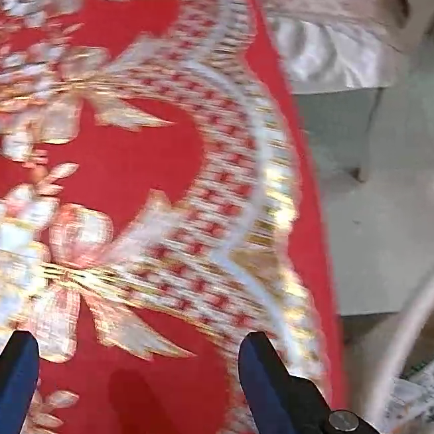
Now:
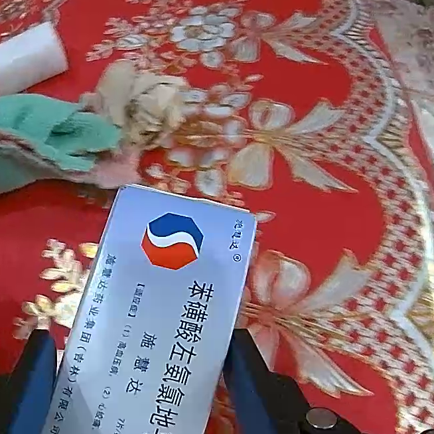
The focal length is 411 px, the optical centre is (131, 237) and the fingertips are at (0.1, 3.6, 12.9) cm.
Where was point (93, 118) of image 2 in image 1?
out of view
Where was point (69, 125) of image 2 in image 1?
out of view
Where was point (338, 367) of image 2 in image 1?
[148, 325]
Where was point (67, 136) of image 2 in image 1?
out of view
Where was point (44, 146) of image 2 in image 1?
out of view
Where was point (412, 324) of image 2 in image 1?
[240, 267]
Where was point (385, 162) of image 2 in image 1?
[210, 85]
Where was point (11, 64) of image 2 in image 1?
out of view
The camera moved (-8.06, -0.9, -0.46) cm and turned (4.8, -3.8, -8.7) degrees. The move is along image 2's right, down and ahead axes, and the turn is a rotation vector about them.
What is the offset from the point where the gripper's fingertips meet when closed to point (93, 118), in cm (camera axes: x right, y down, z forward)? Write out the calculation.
Same point in image 1: out of view, so can't triangulate
Depth: about 21.3 cm
Right of the camera: about -2.1 cm
Down from the camera: about -6.4 cm
Offset = (right, down, depth) - fingertips = (-2.1, -6.4, 21.3) - (0.1, 3.6, 12.9) = (-2.2, -10.0, 8.4) cm
Between the fingers? no
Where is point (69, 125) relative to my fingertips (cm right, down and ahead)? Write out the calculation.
Same point in image 1: out of view, so can't triangulate
Depth: about 21.6 cm
Right of the camera: about -3.4 cm
Down from the camera: about -6.1 cm
Offset = (right, down, depth) - fingertips = (-3.4, -6.1, 21.6) - (0.1, 3.6, 12.9) = (-3.5, -9.7, 8.7) cm
Between the fingers? no
